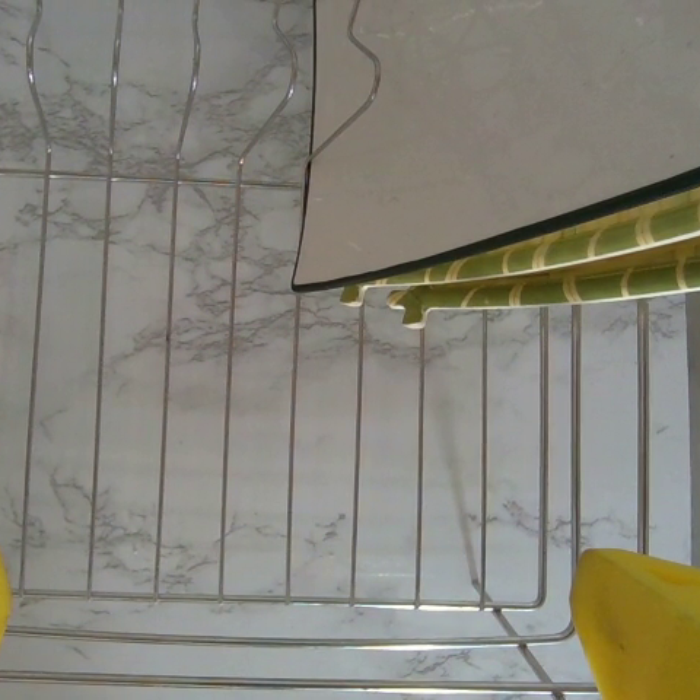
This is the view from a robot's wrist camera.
The gripper should point straight at the dish rack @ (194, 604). How far must it move in each in-plane direction? In cm, please.
4.8 centimetres left; 15.8 centimetres down
how far in front of the tool tip is the dish rack, along the approach
In cm, please.
13.5 centimetres
